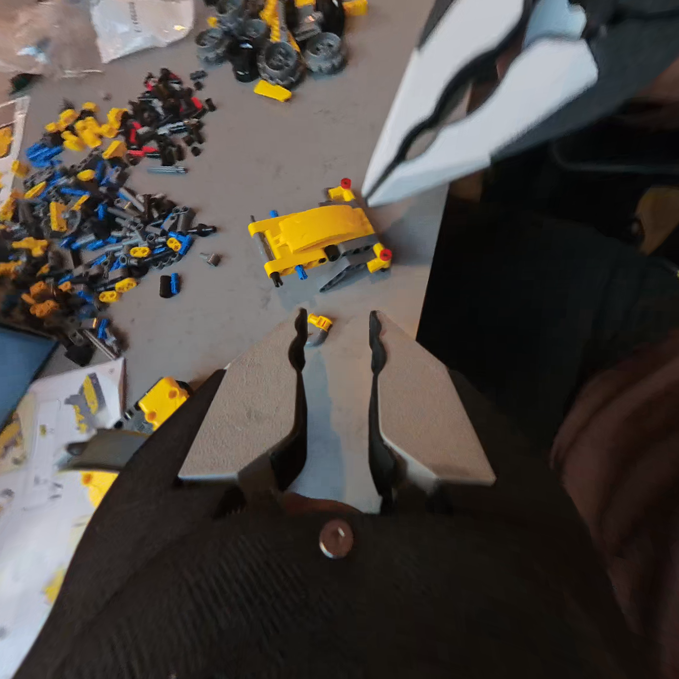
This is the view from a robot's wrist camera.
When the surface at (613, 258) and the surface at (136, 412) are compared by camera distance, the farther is the surface at (613, 258).
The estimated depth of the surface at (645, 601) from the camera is 145 mm.
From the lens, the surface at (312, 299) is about 203 mm away.
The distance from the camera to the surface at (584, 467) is 190 mm.
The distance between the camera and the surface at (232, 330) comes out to 206 mm.
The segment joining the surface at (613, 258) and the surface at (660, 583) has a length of 247 mm.
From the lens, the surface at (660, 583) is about 140 mm away.
